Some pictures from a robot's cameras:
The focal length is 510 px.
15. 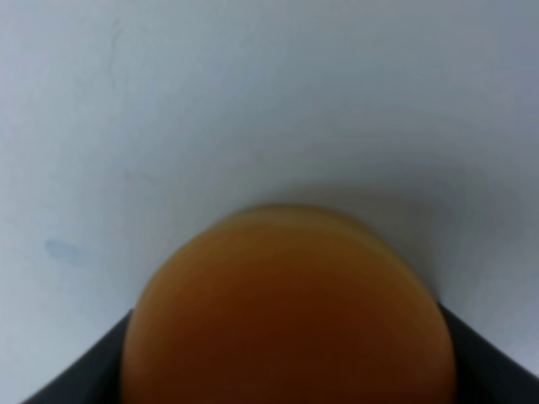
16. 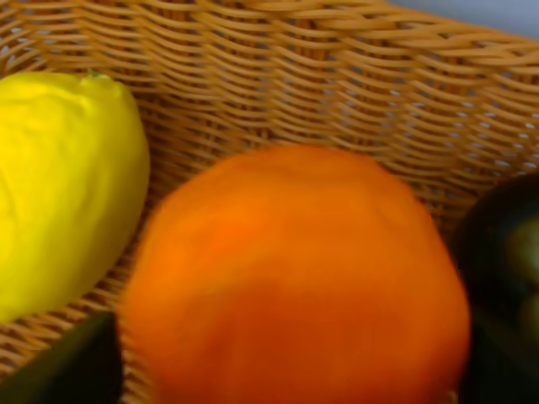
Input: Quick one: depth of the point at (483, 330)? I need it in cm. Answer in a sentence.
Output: The camera sees the point at (483, 330) at a depth of 10.2 cm.
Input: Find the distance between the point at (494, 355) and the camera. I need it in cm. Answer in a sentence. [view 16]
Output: The point at (494, 355) is at a depth of 9.8 cm.
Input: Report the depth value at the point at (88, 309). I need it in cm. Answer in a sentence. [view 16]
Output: Along the camera's viewing axis, the point at (88, 309) is 22.2 cm out.
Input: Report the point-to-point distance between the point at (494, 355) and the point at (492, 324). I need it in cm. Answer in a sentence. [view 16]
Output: The actual distance between the point at (494, 355) and the point at (492, 324) is close to 0.7 cm.
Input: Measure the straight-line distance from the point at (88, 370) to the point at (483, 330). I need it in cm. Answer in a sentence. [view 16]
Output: The actual distance between the point at (88, 370) and the point at (483, 330) is close to 7.9 cm.
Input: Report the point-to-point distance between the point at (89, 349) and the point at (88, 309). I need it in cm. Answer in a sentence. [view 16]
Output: From the point at (89, 349) to the point at (88, 309) it is 12.9 cm.
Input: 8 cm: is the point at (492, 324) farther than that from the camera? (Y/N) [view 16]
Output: Y.
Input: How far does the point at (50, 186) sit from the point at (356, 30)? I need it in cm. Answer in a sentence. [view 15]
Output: The Euclidean distance from the point at (356, 30) to the point at (50, 186) measures 8.2 cm.
